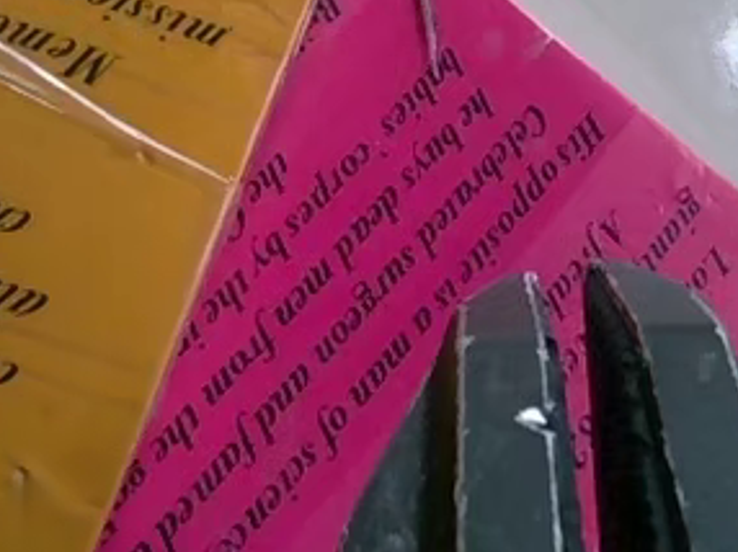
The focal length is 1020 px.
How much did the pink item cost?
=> Can't tell from the photo.
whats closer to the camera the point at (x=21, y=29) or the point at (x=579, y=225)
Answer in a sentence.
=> The point at (x=21, y=29) is nearer.
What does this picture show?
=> A close-up of a bright pink item with black italic text beside a yellow-orange one with dark lettering, with dark gripper jaws in front and a pale grey surface at the upper right.
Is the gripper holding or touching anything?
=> The gripper's jaws are over the pink printed item, but it isn't clear whether they are touching it.
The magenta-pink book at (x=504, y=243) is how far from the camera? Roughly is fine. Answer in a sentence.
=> The depth is 13cm.
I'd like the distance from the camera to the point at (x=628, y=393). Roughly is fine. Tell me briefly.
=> Looks like 7cm.
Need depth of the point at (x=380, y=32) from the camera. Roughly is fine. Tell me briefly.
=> Approximately 13cm.
